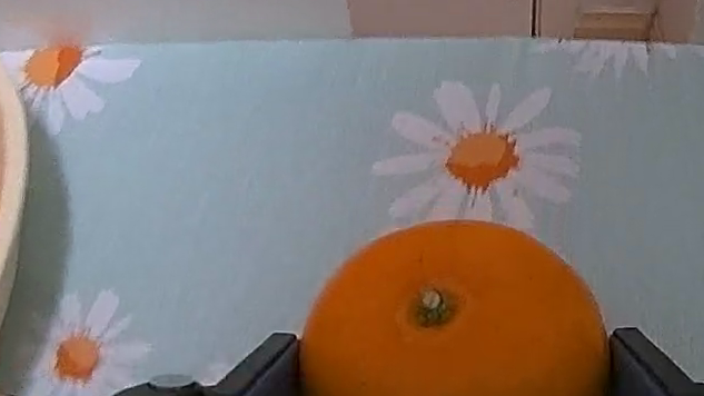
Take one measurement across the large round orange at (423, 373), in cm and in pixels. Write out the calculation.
Physical size ≈ 5.2 cm
Edges: (303, 387), (606, 352)
Size in the image = √((606 - 303)² + (387 - 352)²) = 305 px
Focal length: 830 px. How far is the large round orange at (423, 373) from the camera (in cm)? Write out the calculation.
Distance from the camera = focal length × physical size / size in the image = 830 × 5.2 / 305 = 14.2 cm
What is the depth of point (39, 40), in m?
0.257
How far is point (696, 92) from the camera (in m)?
0.236
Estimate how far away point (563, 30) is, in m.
1.356
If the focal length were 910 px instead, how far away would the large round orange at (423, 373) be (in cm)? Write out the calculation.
Distance from the camera = focal length × physical size / size in the image = 910 × 5.2 / 305 = 15.5 cm
